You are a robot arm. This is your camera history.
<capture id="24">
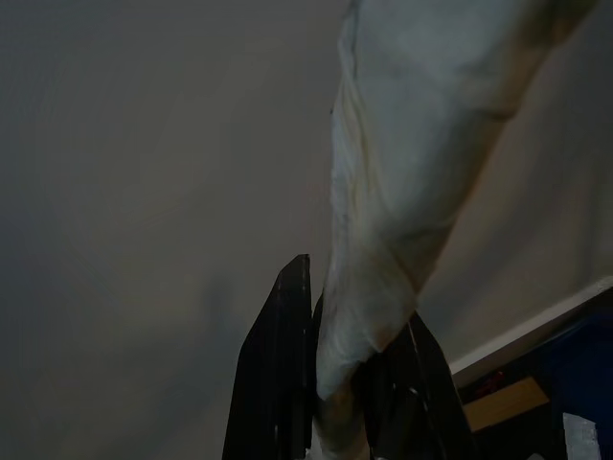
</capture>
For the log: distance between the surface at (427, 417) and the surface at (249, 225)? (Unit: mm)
288 mm
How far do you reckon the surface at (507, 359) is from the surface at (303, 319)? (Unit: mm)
671 mm
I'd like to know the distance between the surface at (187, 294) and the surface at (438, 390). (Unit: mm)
332 mm
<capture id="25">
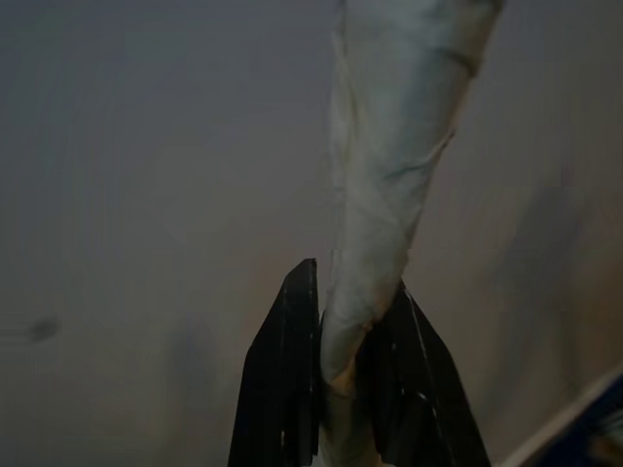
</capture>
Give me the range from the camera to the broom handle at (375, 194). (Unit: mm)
63 mm
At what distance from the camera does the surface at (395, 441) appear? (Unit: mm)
70 mm
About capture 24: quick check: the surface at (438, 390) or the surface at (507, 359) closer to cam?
the surface at (438, 390)
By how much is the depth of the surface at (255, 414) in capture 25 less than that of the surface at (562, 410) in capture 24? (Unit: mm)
544 mm
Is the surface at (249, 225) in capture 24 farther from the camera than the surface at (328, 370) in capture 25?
yes
